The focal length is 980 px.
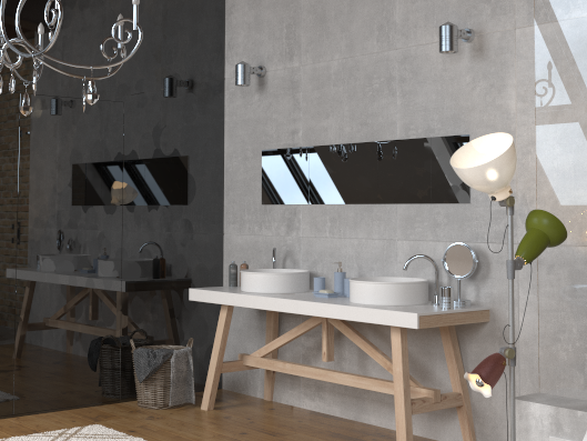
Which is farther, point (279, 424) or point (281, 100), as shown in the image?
point (281, 100)

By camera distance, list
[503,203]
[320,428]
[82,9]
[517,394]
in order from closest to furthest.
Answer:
[503,203] → [517,394] → [320,428] → [82,9]

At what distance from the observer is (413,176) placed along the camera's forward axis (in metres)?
5.70

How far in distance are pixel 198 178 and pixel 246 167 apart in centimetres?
37

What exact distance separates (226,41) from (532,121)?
278cm

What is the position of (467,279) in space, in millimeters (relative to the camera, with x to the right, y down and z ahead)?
(949, 317, 5412)

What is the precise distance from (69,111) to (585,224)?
11.6 feet

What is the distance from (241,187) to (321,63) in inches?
45.5

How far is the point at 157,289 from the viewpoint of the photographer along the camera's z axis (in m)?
6.78

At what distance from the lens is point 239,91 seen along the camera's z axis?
6.99 m

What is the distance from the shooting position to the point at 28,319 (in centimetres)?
618

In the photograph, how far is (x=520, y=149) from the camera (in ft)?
16.8

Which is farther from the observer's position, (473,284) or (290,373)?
(290,373)

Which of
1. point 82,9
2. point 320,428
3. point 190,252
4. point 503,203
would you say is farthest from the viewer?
point 190,252

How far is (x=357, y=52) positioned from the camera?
605cm

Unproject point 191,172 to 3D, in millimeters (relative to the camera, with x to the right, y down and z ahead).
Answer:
(-723, -339, 6954)

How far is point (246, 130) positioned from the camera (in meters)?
6.92

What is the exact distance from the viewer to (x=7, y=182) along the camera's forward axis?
6.07m

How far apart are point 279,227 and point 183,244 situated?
0.74m

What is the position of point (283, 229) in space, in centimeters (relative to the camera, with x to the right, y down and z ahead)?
(-7, 6, 662)

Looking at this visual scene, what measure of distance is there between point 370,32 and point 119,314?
2.49 m

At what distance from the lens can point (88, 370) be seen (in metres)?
6.46

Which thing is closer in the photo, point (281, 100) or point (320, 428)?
point (320, 428)
